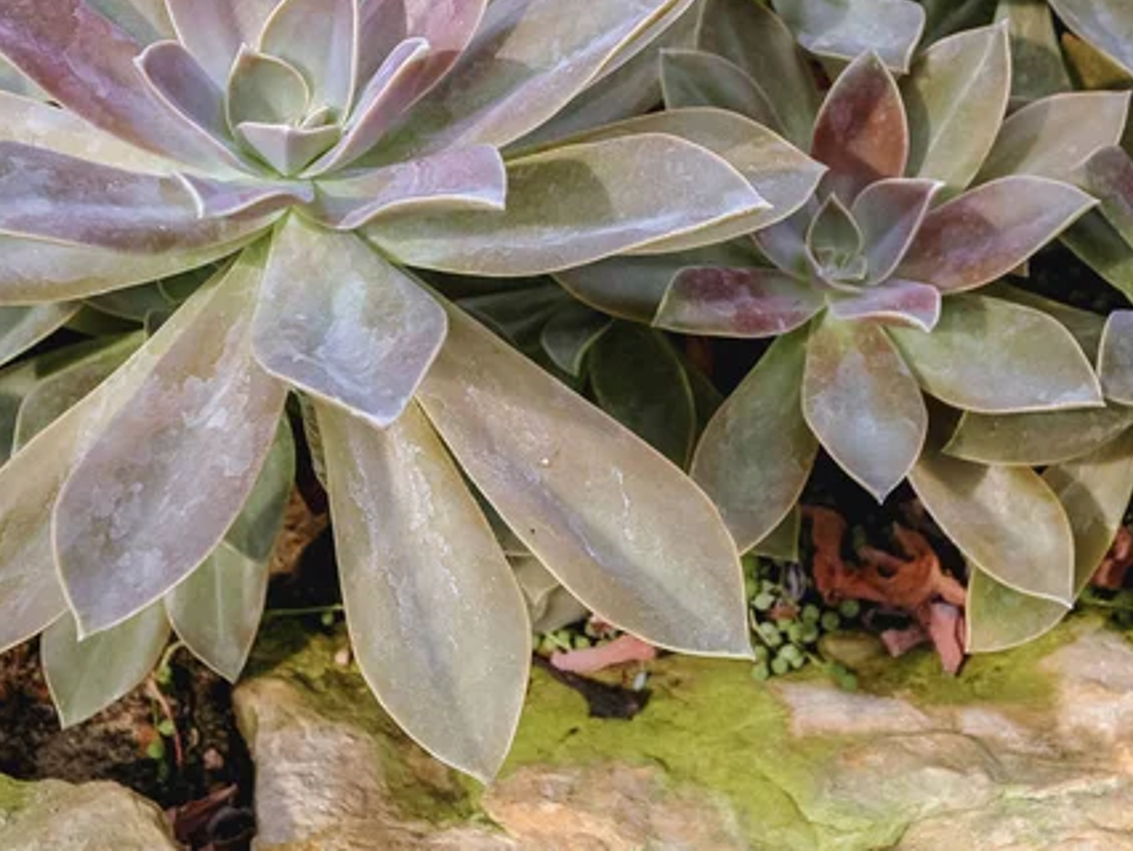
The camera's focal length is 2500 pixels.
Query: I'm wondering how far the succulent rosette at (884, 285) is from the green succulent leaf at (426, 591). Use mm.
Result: 117mm
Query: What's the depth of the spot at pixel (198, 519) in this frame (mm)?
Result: 432mm
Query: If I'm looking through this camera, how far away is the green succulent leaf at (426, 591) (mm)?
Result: 460mm
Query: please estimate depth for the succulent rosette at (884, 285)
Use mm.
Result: 508mm
